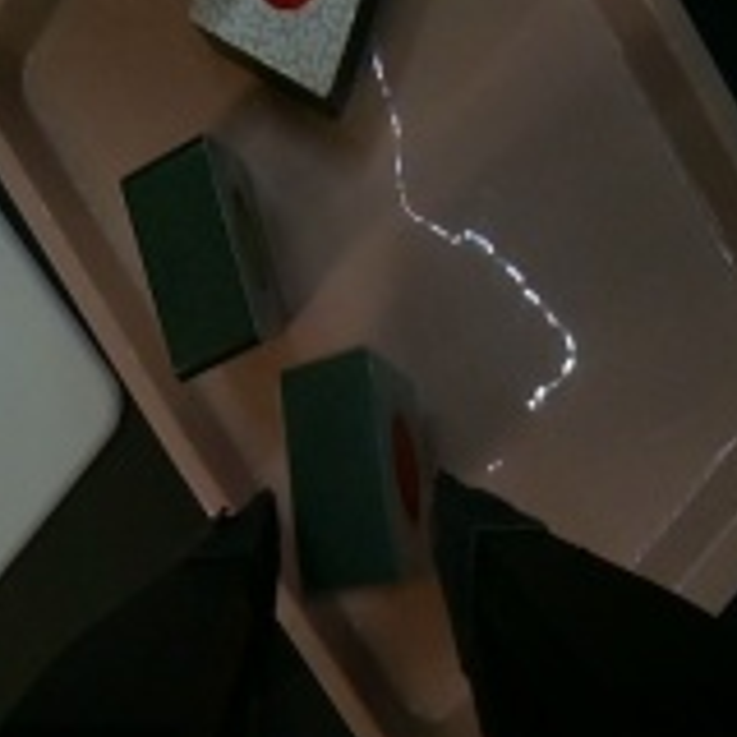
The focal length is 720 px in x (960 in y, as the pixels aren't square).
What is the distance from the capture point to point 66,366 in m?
0.19

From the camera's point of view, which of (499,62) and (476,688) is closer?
(476,688)

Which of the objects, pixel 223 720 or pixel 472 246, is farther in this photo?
pixel 472 246

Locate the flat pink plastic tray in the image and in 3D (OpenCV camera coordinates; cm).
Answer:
(647, 264), at (7.0, -1.9, 18.8)

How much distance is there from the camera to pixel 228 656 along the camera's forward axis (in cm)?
9.1

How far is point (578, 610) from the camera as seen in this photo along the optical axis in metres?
0.09

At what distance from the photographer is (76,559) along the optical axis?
7.70 inches

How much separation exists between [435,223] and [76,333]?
0.320ft

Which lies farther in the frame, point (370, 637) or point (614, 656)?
point (370, 637)

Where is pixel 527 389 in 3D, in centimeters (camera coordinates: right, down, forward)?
(4.1, 0.4, 19.0)

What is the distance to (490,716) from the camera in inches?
4.58

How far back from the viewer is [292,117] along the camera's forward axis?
18.8 centimetres

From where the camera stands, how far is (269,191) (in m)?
0.19

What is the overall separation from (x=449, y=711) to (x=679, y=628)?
124 millimetres

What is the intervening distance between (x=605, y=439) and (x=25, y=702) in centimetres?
15.3

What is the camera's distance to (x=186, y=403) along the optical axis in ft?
0.61

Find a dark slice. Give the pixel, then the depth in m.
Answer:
(191,255), 0.155 m

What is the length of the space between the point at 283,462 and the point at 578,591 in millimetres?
111

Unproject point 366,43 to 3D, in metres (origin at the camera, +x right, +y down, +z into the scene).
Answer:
(-0.001, -0.061, 0.187)
